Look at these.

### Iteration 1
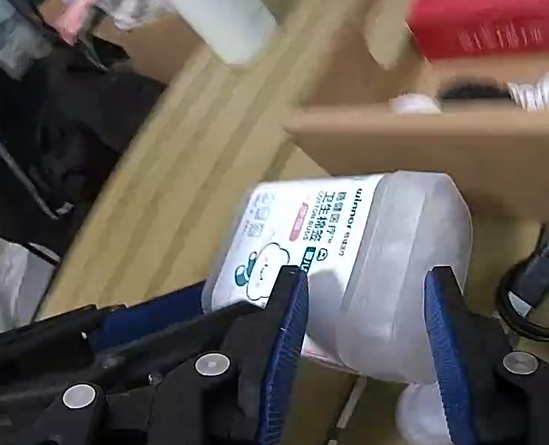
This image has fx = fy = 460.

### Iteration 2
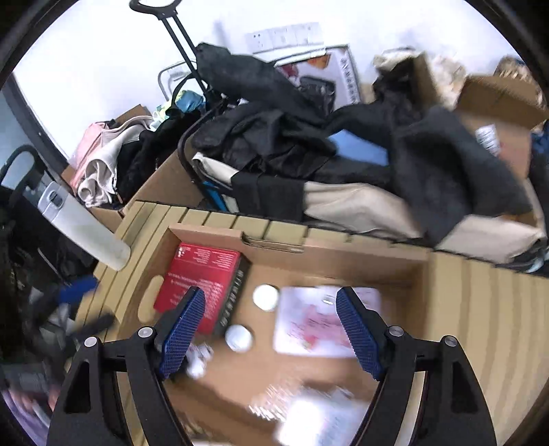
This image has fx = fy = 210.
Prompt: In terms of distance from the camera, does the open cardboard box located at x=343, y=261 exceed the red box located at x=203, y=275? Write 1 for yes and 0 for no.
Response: 0

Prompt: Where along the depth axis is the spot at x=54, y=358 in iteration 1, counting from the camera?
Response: roughly 151 mm

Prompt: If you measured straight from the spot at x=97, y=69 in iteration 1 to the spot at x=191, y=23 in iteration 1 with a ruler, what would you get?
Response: roughly 510 mm

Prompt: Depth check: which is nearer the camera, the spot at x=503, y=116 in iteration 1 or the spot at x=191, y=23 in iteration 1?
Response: the spot at x=503, y=116 in iteration 1

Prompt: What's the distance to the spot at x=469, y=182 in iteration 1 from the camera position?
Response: roughly 164 mm

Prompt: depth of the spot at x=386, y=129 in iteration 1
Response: roughly 156 mm

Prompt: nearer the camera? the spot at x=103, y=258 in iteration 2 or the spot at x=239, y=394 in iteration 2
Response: the spot at x=239, y=394 in iteration 2

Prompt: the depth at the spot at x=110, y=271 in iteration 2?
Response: roughly 367 mm

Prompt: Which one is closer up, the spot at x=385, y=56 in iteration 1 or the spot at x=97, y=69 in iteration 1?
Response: the spot at x=385, y=56 in iteration 1

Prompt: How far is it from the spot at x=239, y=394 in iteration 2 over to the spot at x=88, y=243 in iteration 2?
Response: roughly 353 mm

